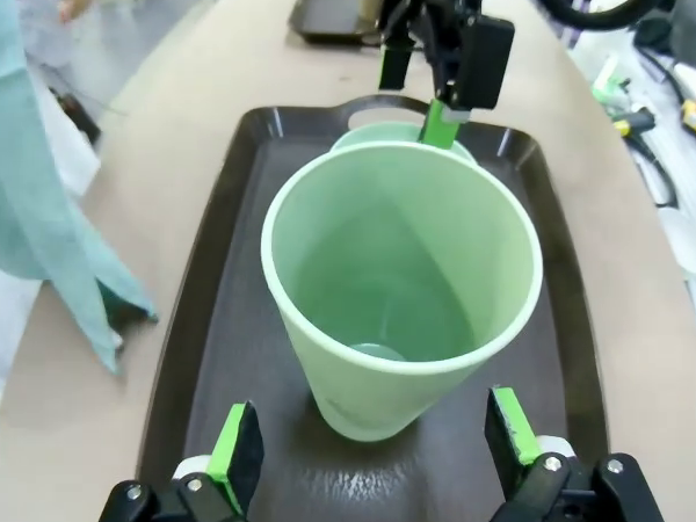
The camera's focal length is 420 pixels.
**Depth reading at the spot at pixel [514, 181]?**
Approximately 376 mm.

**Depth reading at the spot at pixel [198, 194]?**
Approximately 354 mm.

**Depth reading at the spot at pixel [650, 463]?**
Approximately 231 mm.

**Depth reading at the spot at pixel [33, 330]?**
Approximately 270 mm.

